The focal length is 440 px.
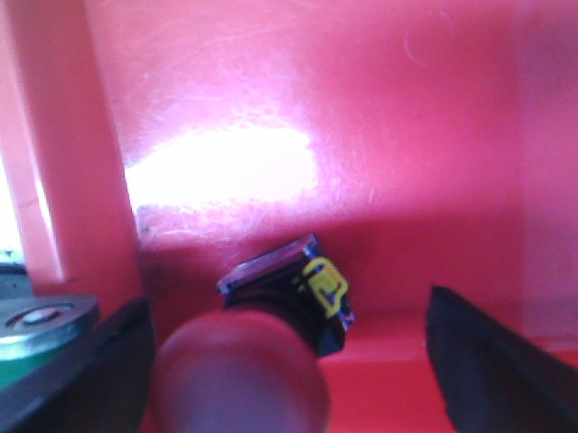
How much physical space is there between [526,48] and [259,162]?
0.303 ft

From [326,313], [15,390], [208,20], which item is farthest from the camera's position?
[208,20]

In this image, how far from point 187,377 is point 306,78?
10.2cm

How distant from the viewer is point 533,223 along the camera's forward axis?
14.9 cm

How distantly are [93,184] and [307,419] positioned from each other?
11.0 cm

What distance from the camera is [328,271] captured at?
132 millimetres

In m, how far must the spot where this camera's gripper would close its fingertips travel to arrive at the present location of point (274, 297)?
0.012

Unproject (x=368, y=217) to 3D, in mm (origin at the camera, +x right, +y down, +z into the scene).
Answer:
(29, 4, 156)

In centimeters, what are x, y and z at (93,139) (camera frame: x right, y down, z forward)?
(-6.7, -2.3, 15.7)

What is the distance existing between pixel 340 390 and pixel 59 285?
9.9cm

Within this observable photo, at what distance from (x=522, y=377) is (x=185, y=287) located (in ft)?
0.400

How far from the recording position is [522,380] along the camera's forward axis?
0.243ft

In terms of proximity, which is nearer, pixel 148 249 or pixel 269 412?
pixel 269 412

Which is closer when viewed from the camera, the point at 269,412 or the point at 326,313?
the point at 269,412

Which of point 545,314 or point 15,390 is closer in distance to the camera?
point 15,390

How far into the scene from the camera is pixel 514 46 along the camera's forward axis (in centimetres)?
13.9

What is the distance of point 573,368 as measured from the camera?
0.077 metres

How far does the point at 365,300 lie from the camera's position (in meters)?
0.160

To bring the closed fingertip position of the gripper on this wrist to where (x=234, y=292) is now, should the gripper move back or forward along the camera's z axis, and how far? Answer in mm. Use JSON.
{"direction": "forward", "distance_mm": 19}

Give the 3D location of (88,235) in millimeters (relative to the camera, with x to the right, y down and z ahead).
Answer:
(-67, 10, 152)

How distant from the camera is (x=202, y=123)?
157 millimetres

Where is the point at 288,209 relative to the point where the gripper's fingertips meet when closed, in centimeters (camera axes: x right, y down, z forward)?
(-0.2, -3.1, 4.2)

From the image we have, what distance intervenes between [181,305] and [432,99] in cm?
11.6

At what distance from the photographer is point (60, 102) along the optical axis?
0.146 meters

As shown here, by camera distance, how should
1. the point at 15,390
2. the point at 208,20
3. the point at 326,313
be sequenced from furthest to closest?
the point at 208,20, the point at 326,313, the point at 15,390

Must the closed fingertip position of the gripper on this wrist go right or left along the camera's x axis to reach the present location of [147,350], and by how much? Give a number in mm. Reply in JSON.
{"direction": "left", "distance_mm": 37}

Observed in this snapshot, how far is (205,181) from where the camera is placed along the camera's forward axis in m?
0.161
